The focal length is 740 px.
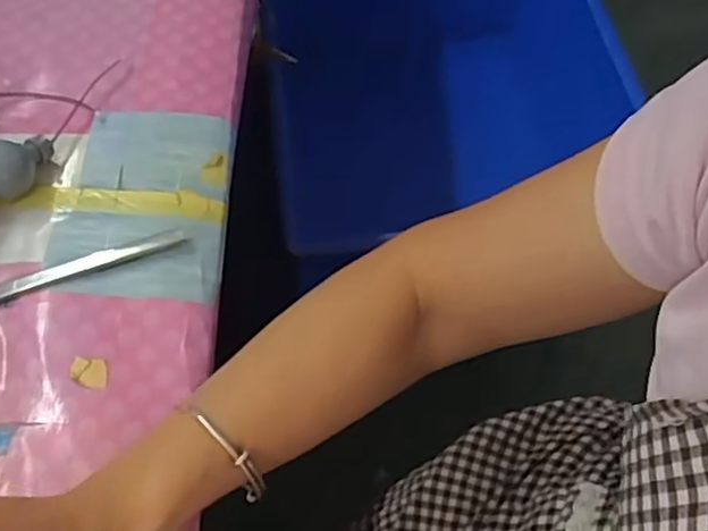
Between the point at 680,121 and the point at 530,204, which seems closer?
the point at 680,121

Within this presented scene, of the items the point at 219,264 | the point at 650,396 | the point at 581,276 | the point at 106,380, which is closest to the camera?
the point at 650,396

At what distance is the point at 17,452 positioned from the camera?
1.255 ft

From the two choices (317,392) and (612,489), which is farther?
(612,489)

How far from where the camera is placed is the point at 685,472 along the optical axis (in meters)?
0.279

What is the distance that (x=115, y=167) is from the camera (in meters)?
0.481

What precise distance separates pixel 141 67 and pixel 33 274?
180 mm

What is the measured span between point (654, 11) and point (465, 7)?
0.758 m

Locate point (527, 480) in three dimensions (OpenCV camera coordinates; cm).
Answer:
(11.8, 14.7, 51.4)

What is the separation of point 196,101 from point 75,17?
0.128 m

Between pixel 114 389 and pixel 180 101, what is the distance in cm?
21.4

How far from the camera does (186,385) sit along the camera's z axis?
0.409 meters

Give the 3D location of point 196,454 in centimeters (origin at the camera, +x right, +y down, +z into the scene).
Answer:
(-7.0, 8.4, 32.6)

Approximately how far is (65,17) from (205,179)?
189mm

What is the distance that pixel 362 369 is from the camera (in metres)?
0.377

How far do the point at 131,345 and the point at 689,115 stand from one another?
11.93 inches

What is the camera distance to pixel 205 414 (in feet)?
1.116

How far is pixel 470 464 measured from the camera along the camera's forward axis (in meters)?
0.544

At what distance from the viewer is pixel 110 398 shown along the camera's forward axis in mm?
398

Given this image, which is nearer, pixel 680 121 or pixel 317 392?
pixel 680 121

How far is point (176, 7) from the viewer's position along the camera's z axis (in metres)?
0.563

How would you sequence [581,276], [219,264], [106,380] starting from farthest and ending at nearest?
[219,264] → [106,380] → [581,276]

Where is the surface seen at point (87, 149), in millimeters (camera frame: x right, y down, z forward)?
(-175, -76, 479)
